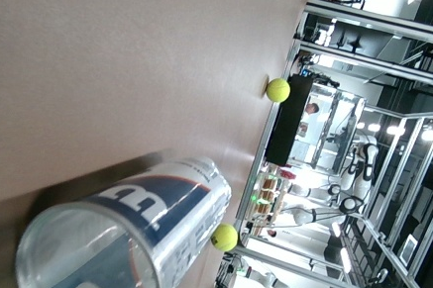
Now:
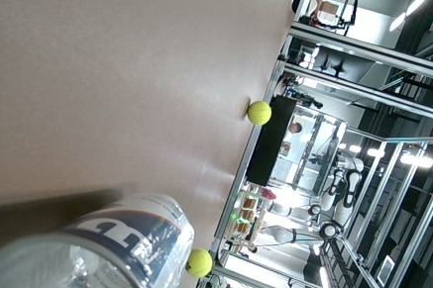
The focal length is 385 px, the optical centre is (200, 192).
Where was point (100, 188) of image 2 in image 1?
[148, 150]
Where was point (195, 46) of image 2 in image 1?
[222, 21]
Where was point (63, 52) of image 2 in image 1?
[126, 24]
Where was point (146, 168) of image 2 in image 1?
[182, 137]
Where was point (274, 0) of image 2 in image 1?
out of view
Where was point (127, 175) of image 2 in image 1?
[167, 141]
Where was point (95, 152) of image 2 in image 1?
[145, 117]
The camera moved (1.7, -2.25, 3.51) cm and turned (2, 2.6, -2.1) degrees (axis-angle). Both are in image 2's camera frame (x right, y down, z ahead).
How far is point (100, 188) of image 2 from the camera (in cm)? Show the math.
Same point in image 1: (148, 150)
Lens distortion: small
With the camera's turn undone = (148, 150) rotated by (-2, -2.6, 2.1) degrees = (132, 161)
Shift in x = 132 - 100 = 32 px
Pixels from centre = 132 - 200 = -68 px
Depth = (focal length · move right - pixels from centre · move ahead) / shift = (385 · 1.7 - (-68) · 3.51) / 32 = (654.5 - (-238.68)) / 32 = 893.18 / 32 = 27.9 cm
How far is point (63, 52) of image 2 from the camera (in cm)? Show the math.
Same point in image 1: (126, 24)
Lens distortion: small
With the camera's turn undone = (126, 24) rotated by (-2, -2.6, 2.1) degrees = (115, 35)
Shift in x = 115 - 63 = 52 px
Pixels from centre = 115 - 200 = -85 px
Depth = (focal length · move right - pixels from centre · move ahead) / shift = (385 · 1.7 - (-85) · 3.51) / 52 = (654.5 - (-298.35)) / 52 = 952.85 / 52 = 18.3 cm
